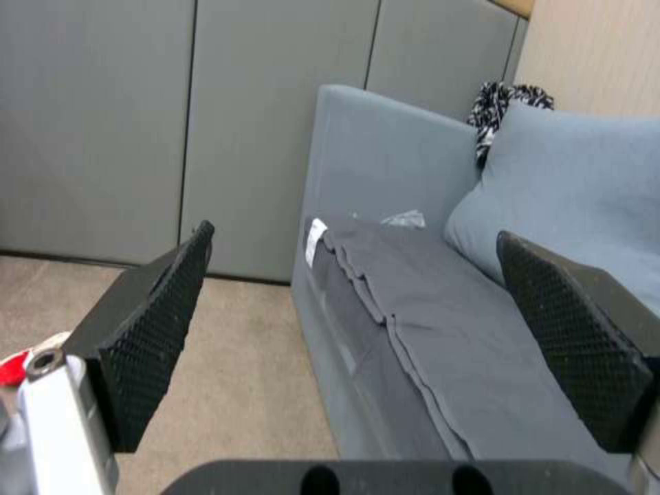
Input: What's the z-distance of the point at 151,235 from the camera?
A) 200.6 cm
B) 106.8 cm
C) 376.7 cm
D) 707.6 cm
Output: B)
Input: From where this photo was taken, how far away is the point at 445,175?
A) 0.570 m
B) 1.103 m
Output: B)
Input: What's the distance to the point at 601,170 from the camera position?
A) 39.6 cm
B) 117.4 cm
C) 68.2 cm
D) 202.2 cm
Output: C)
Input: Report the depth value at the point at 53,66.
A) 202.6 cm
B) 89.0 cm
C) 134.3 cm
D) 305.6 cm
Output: B)
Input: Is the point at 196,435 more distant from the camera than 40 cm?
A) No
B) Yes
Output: B)
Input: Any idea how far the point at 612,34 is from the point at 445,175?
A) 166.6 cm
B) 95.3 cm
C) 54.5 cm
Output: C)
